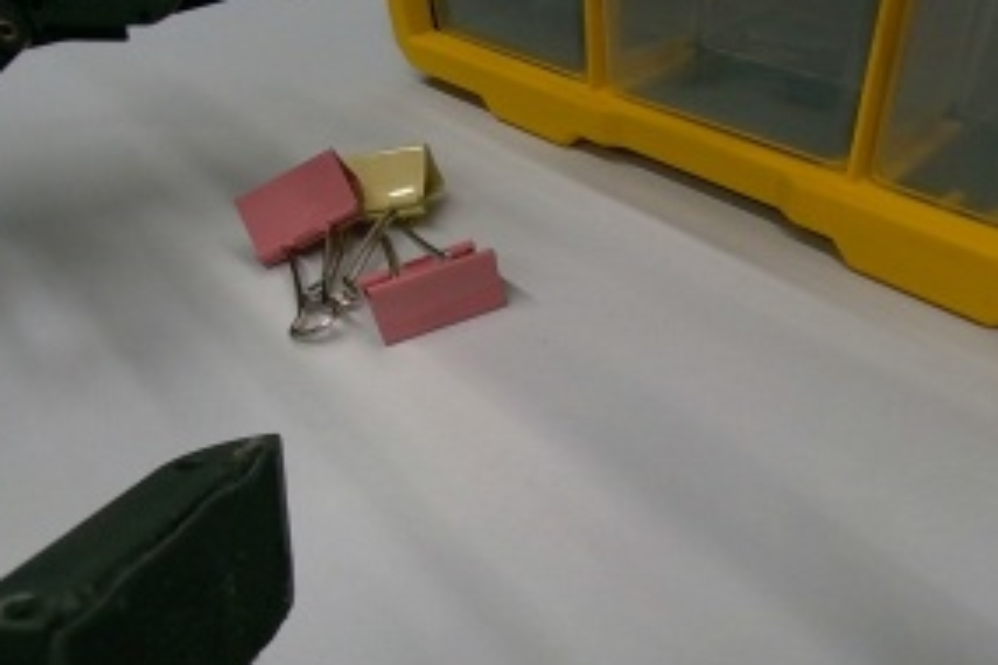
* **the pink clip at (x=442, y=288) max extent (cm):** 4.1
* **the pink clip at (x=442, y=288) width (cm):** 2.3
